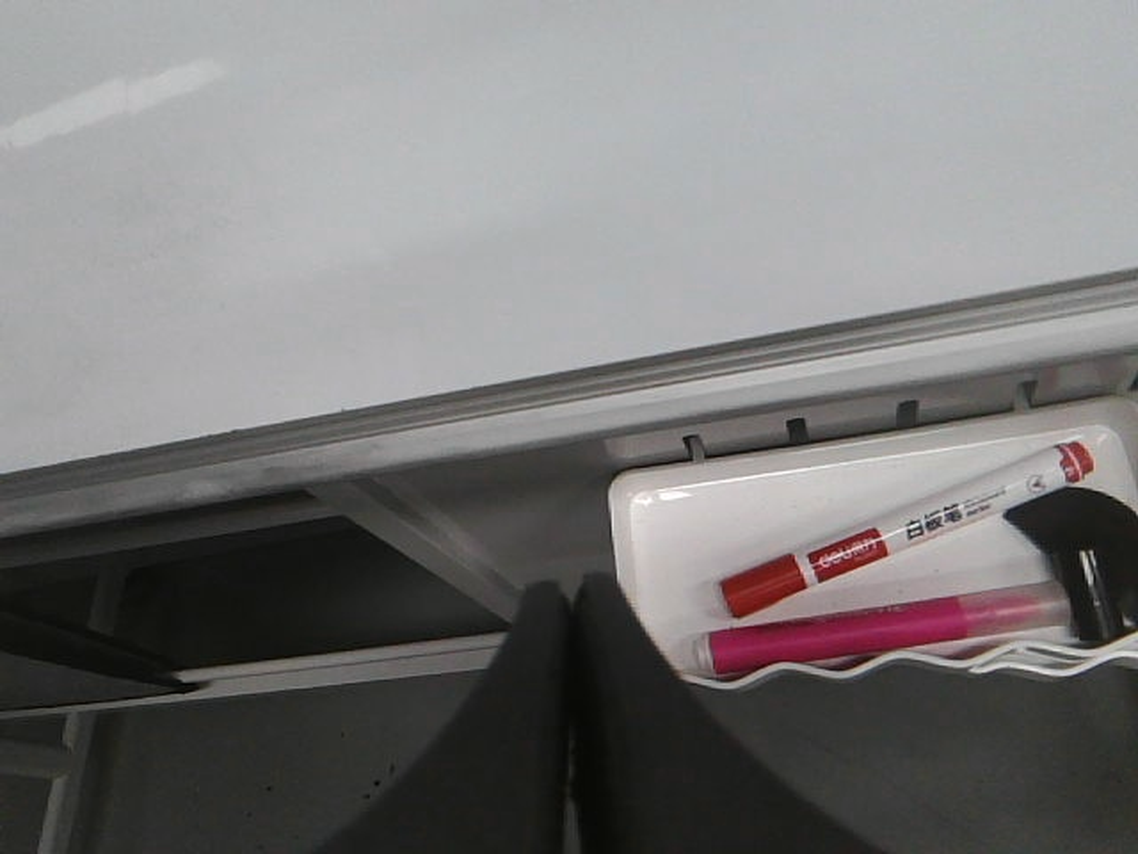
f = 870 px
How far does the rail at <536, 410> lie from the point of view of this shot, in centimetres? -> 22.8
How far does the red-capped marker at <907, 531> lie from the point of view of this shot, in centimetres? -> 33.3
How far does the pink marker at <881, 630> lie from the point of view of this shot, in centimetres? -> 32.1
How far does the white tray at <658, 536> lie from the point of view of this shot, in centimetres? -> 35.8
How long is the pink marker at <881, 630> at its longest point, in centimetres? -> 12.9
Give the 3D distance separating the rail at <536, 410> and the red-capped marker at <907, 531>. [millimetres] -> 178
